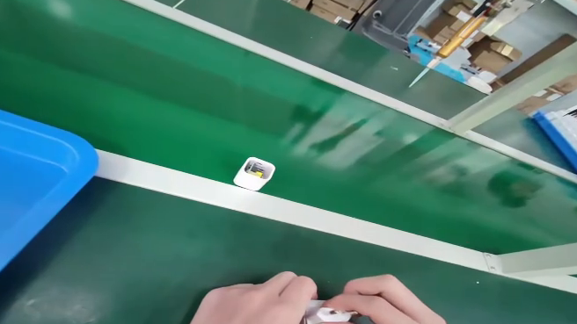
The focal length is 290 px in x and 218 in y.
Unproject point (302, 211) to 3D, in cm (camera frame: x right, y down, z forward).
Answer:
(1.7, 8.2, 34.9)

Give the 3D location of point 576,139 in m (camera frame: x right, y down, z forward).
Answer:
(0.907, -0.085, 0.979)

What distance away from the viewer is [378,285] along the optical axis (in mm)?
225

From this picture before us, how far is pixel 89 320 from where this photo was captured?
7.52 inches

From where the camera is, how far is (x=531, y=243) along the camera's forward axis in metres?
1.573

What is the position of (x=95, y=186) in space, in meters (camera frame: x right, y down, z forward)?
(-0.193, 0.032, 0.273)

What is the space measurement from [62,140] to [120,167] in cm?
6.1

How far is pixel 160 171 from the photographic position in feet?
1.021

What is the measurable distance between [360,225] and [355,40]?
89.8 centimetres

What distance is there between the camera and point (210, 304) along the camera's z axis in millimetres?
205

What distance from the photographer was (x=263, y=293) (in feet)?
0.660

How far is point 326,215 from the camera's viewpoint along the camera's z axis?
360 millimetres

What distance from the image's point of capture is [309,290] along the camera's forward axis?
0.702 feet

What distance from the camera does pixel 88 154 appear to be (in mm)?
249
